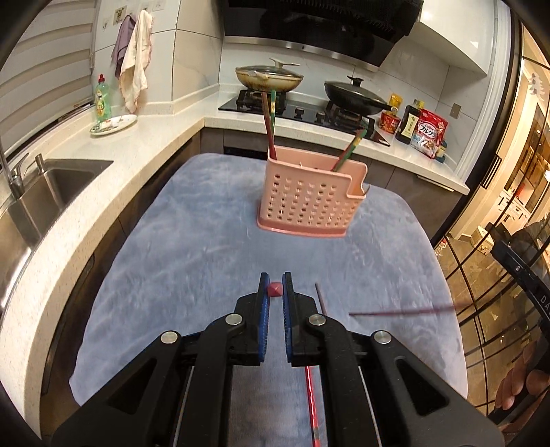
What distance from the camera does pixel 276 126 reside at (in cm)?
70.0

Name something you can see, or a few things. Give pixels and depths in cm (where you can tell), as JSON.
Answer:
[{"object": "blurred dark red chopstick", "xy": [401, 311], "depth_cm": 31.5}, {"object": "dish soap bottle", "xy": [102, 100]}, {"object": "blue-grey cloth", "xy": [192, 241], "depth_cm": 35.0}, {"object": "sink", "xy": [51, 185]}, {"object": "pink perforated basket", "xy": [308, 206], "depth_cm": 36.2}]

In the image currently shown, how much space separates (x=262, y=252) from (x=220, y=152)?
579 millimetres

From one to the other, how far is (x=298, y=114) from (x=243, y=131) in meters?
0.262

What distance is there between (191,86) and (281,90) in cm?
40.5

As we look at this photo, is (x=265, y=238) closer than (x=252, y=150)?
Yes

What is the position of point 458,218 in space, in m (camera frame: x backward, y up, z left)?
(-0.924, 0.026, -1.100)

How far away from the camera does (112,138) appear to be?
1.622 ft

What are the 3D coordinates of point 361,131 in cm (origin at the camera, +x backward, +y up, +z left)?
(-33.1, 16.3, -15.3)

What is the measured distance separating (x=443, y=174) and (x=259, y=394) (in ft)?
3.627

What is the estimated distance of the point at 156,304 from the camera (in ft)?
0.841

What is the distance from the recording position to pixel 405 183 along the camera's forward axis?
2.681ft

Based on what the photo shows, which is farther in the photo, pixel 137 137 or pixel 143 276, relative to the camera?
pixel 137 137

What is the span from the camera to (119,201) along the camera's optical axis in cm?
33.2

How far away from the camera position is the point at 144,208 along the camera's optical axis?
17.41 inches

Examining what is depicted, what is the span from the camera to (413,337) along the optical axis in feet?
0.909

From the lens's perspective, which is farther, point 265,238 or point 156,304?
point 265,238

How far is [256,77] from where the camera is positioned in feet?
2.374
